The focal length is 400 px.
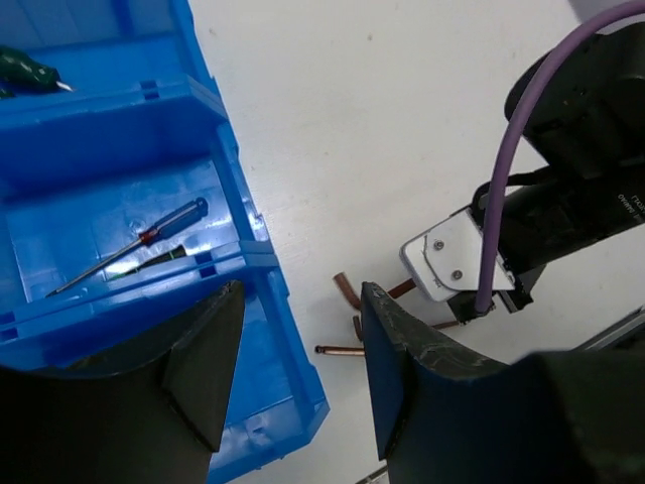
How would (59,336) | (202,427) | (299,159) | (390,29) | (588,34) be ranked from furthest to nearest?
(390,29)
(299,159)
(59,336)
(588,34)
(202,427)

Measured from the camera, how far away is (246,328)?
15.92 inches

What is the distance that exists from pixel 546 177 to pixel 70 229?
411mm

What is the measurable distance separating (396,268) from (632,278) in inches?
14.42

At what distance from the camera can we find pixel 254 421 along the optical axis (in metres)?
0.372

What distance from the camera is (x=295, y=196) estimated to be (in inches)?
17.79

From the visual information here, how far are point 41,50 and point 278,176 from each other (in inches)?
10.95

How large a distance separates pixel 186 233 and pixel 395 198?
247 mm

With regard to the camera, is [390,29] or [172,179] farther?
[390,29]

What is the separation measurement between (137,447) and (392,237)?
426 mm

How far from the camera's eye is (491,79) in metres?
0.568

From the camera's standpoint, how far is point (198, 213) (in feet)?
1.344

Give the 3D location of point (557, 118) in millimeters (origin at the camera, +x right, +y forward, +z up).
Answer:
(124, 199, 65)

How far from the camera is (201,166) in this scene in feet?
1.406

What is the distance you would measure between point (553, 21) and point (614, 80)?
0.589 m

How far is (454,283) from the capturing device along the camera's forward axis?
0.234 m

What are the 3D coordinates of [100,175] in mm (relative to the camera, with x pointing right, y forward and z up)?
(-217, 398, 71)

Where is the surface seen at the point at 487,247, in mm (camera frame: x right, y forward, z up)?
(95, 217, -1)

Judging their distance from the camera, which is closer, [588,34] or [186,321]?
[186,321]

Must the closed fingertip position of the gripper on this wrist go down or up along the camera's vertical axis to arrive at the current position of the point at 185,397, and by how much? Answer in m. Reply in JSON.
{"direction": "down", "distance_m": 0.017}

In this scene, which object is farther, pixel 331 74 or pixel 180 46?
pixel 331 74

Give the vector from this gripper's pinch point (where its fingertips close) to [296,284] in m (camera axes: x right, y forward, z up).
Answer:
(-0.014, 0.281, -0.026)

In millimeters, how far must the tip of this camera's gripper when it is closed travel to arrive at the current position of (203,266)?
172

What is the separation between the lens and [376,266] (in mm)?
458

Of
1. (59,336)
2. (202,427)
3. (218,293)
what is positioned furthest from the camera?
(59,336)

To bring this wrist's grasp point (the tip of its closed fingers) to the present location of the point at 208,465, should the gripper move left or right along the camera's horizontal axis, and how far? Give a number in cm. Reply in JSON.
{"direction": "left", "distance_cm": 2.3}

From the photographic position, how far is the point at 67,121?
0.305 metres
